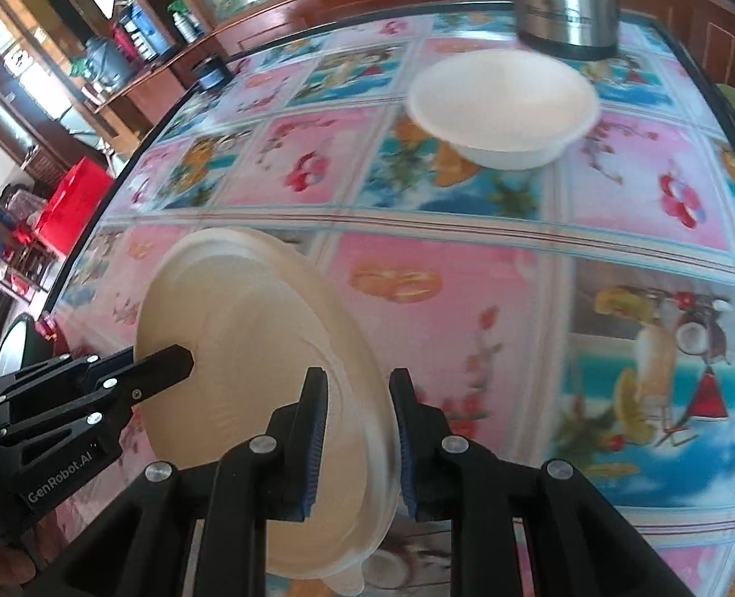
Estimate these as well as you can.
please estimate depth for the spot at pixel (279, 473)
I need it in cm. roughly 7.2 cm
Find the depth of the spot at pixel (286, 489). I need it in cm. roughly 6.7 cm
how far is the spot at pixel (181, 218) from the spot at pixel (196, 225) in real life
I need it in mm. roughly 33 mm
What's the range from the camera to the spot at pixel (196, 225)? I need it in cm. roughly 27.7 cm
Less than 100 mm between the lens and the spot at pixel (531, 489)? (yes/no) yes
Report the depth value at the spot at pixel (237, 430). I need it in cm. roughly 15.7 cm
